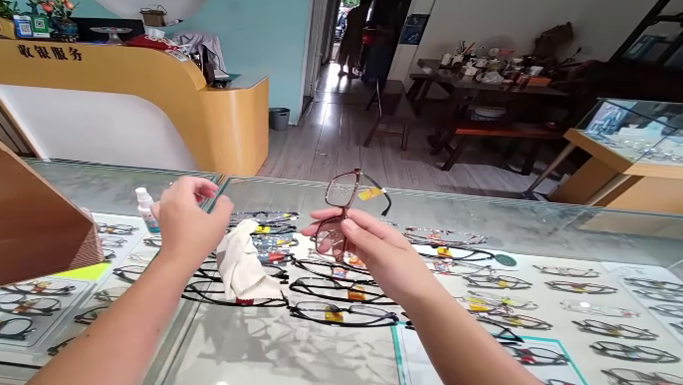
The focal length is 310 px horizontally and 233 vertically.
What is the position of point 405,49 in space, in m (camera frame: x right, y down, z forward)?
(0.796, -2.527, 4.652)

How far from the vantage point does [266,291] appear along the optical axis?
391 millimetres

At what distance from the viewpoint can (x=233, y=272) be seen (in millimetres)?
386

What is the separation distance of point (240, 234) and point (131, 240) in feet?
1.525

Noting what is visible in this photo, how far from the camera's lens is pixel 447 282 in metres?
0.768

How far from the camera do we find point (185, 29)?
2772mm

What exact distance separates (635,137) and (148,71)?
2.841 meters

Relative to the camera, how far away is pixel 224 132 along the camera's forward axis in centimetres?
187.1

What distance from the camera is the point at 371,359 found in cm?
54.4

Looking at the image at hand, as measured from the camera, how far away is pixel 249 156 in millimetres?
2140

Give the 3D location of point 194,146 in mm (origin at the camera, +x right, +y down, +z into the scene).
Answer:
(-925, -382, 1852)

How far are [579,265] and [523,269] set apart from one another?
182mm

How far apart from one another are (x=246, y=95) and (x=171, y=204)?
175.6cm

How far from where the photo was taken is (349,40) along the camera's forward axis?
5.652 m

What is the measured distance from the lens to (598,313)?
2.539 ft

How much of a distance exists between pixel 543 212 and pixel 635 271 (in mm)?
294

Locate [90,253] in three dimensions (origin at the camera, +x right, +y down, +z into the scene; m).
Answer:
(-0.381, 0.122, 0.403)
